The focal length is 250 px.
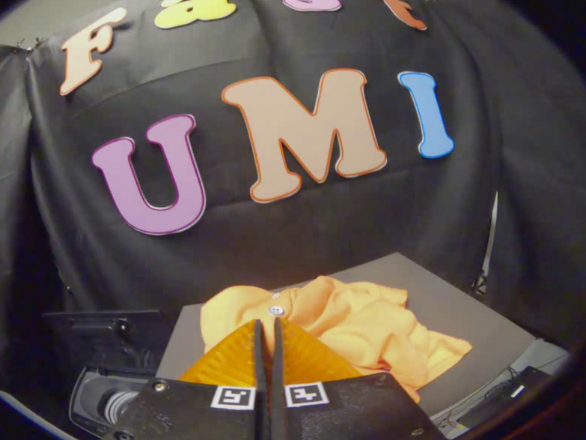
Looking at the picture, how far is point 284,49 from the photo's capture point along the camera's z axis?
45.1 cm

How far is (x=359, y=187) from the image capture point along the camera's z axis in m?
0.573

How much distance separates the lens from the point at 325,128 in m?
0.505

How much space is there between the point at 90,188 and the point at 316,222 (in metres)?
0.604

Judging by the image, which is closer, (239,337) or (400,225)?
(239,337)

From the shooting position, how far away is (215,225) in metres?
0.553

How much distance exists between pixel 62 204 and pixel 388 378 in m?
0.781

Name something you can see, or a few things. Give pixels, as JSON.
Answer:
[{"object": "orange garment", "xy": [366, 323]}, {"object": "grey tabletop", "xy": [459, 300]}, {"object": "small dark washing machine", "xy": [108, 402]}]

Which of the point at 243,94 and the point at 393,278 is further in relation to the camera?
the point at 243,94

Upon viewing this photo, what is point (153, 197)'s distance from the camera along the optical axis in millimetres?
515

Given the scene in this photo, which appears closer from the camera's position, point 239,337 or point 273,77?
point 239,337

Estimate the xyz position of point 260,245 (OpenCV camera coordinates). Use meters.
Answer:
(-0.078, 0.070, 0.581)

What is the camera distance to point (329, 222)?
0.586 metres

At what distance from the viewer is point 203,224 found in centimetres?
54.9

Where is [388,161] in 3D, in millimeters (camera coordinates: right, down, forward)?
(243, -167, 569)

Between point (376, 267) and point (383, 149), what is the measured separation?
1.215ft

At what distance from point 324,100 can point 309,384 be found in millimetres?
567

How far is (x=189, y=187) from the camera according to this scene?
512 millimetres
